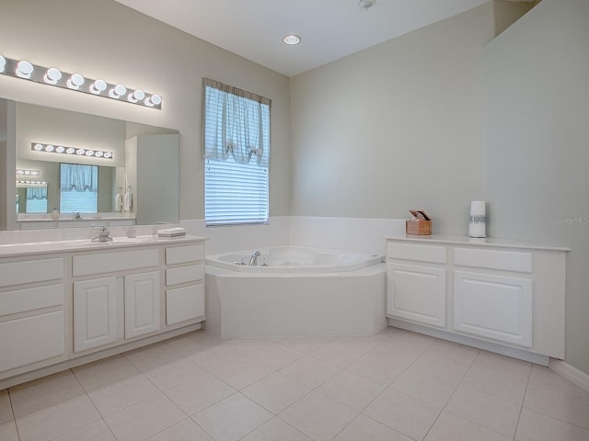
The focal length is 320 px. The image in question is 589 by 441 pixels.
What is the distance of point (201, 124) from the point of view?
316cm

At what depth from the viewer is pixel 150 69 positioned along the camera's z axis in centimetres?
279

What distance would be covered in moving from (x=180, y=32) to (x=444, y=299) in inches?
128

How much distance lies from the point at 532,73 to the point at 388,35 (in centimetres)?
136

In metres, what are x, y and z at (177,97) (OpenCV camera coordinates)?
(-1.09, -1.14, 2.98)

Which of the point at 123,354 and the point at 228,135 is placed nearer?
the point at 123,354

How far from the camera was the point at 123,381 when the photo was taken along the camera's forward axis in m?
1.89

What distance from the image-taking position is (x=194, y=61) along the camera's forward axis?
3.09 metres

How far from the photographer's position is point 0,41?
2.09 metres

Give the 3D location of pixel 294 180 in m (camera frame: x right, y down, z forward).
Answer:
(-0.01, -0.50, 4.03)

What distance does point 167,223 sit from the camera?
289 centimetres

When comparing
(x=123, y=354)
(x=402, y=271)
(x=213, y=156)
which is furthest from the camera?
(x=213, y=156)

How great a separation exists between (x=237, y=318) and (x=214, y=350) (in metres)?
0.29

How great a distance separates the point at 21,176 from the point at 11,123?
0.36 m

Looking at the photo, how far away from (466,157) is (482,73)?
2.22ft

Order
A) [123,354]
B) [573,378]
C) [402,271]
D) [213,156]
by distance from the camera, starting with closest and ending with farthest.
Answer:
[573,378] < [123,354] < [402,271] < [213,156]

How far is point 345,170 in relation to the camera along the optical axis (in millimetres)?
3520

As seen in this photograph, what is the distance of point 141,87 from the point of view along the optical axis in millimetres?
2740

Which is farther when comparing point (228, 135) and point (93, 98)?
point (228, 135)

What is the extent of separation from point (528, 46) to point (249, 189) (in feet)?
8.94

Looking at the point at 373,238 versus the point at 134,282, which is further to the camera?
the point at 373,238

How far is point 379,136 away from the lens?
324 centimetres

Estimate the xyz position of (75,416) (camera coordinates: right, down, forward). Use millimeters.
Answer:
(-1070, 962, 1565)
